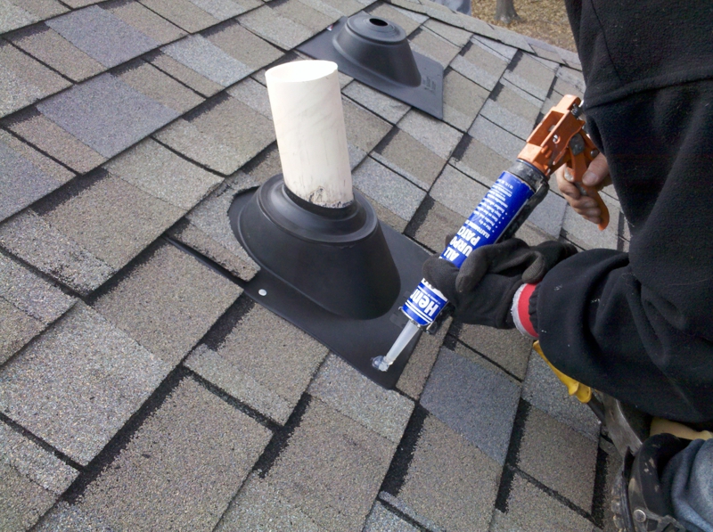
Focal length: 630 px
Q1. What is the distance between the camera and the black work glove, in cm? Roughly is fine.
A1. 80 centimetres

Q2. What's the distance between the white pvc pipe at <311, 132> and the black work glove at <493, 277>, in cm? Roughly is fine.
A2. 29 centimetres

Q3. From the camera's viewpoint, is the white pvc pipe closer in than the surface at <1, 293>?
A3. No

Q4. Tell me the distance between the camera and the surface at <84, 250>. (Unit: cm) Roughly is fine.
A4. 71 centimetres

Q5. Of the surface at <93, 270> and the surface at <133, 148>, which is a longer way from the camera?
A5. The surface at <133, 148>

